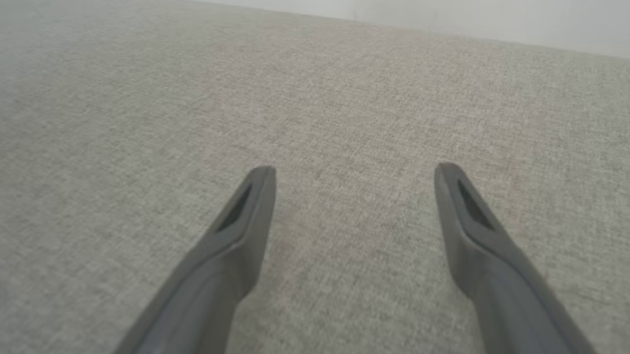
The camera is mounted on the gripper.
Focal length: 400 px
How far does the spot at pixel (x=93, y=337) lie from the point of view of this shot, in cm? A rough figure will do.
approx. 10 centimeters
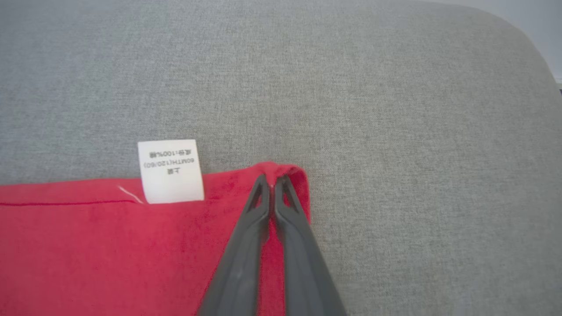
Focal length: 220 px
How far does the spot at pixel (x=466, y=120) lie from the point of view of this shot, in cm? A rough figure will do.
approx. 14 centimeters
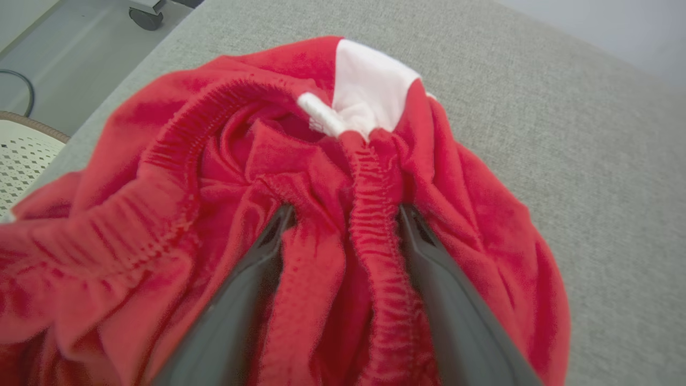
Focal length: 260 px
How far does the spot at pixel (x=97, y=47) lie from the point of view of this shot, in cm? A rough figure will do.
approx. 59 centimeters
